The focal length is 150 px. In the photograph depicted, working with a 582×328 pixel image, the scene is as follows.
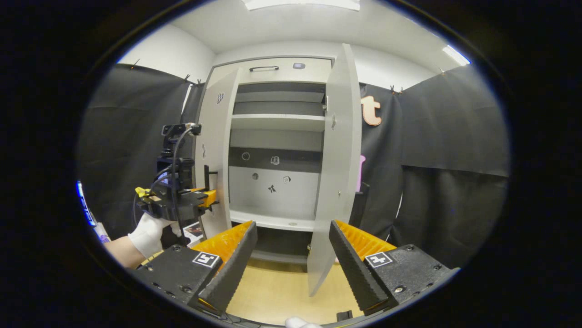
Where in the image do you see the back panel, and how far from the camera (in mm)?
(273, 182), 856 mm

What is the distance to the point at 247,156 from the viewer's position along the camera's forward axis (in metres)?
0.841

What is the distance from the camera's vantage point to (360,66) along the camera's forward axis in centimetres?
98.6

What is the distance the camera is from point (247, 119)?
19.73 inches

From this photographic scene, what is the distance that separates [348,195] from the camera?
8.48 inches

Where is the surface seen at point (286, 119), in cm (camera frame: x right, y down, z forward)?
(-1.9, -19.4, 49.5)

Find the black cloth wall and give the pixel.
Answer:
(445,159)

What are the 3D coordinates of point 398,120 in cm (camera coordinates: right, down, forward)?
(94.5, -47.5, 97.7)

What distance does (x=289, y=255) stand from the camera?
596 millimetres

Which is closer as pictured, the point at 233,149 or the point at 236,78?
the point at 236,78

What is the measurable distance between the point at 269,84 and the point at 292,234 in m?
0.766

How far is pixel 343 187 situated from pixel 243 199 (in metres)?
0.779

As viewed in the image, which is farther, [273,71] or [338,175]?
[273,71]

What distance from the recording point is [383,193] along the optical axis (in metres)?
1.033

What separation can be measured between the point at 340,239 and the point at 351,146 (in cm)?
15.8

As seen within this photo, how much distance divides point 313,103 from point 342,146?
1.972ft

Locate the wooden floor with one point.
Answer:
(282, 291)

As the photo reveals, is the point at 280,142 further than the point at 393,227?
No

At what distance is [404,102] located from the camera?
89.8 cm

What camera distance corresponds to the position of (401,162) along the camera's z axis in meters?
0.993
